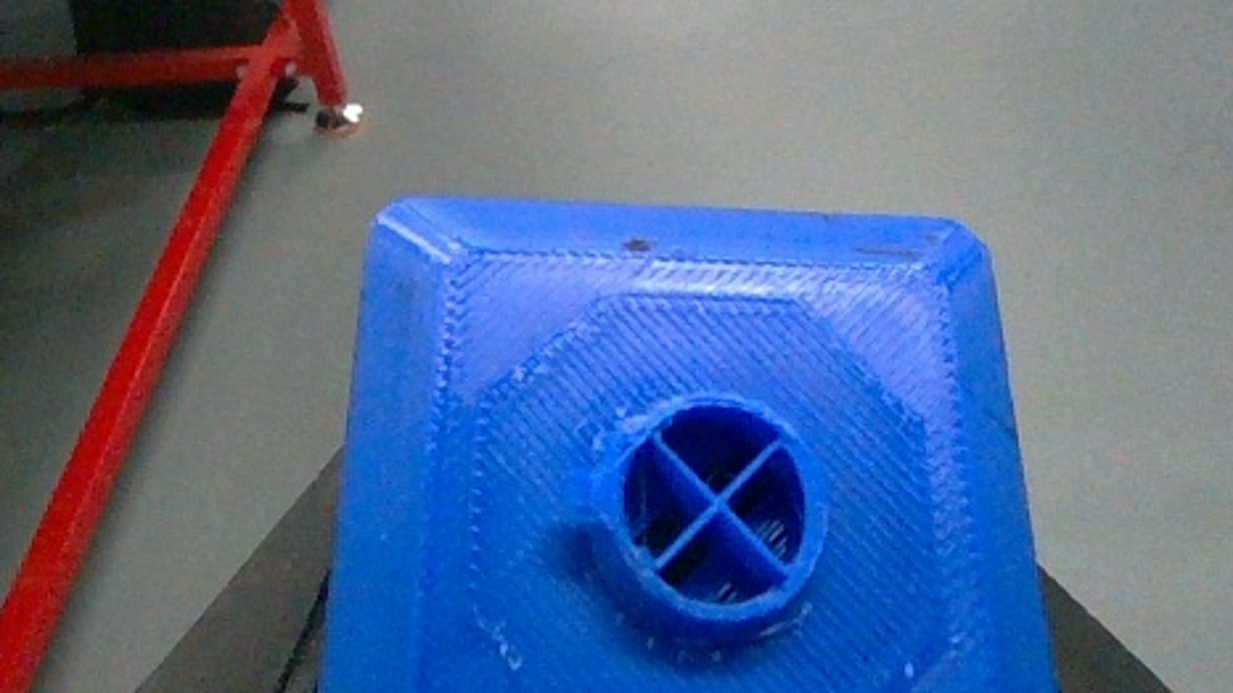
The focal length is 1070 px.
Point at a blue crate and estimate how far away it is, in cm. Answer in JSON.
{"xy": [683, 556], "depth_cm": 6.3}
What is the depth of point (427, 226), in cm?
7.0
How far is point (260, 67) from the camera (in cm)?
172.6
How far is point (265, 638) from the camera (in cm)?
6.8
